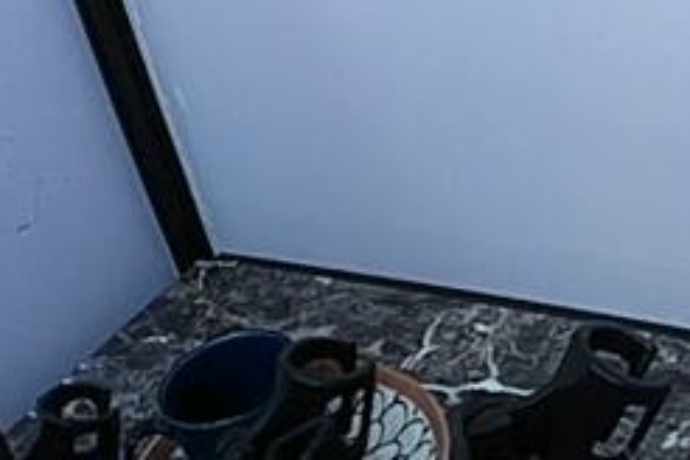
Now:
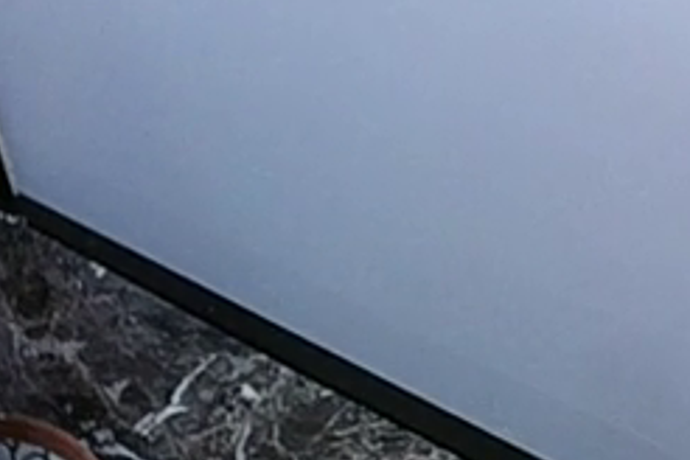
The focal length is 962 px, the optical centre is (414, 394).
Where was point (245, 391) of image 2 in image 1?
[478, 327]
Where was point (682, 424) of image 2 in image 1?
out of view
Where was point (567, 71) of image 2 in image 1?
[685, 26]
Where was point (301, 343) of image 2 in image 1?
[503, 297]
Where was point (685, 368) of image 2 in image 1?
out of view
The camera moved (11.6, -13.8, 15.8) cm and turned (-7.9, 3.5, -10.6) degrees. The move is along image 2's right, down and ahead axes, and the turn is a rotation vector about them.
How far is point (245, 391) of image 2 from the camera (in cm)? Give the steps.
Match in image 1: (478, 327)
Lens distortion: small
Corrected for the turn = (478, 327) rotated by (7.9, -3.5, 10.6) degrees = (444, 200)
Parallax in x = 444 − 245 = 199 px
Pixels from centre = 444 − 414 = 30 px
Depth = (focal length × move right − pixels from centre × move ahead) / parallax = (962 × 11.6 − 30 × 15.8) / 199 = (11159.2 − 474) / 199 = 10685.2 / 199 = 53.7 cm
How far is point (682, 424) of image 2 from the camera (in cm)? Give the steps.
Match in image 1: out of view, so can't triangulate
Estimated depth ≈ 42.8 cm
